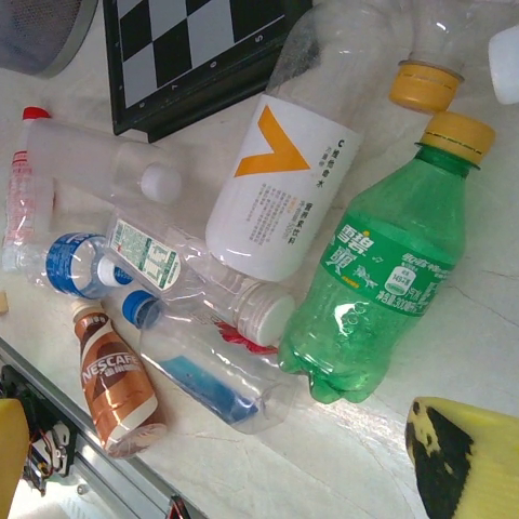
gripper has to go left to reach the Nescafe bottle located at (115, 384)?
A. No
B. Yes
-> B
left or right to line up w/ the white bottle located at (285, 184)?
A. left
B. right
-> B
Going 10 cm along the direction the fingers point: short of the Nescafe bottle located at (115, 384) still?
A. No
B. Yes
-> B
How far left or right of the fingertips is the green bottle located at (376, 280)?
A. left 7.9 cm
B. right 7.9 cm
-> B
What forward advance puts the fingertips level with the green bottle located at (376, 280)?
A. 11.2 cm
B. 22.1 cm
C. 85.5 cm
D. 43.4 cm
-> A
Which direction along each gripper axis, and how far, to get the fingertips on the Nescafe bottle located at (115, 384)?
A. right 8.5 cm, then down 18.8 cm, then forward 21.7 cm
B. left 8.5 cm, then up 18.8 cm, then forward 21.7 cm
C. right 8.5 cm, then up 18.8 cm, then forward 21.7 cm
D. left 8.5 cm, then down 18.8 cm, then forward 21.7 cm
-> D
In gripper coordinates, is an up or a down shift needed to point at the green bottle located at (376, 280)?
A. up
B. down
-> B
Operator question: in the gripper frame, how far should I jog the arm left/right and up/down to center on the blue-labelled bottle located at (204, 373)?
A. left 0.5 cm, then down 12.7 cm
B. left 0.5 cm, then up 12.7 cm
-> A
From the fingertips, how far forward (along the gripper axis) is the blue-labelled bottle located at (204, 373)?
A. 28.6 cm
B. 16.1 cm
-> B
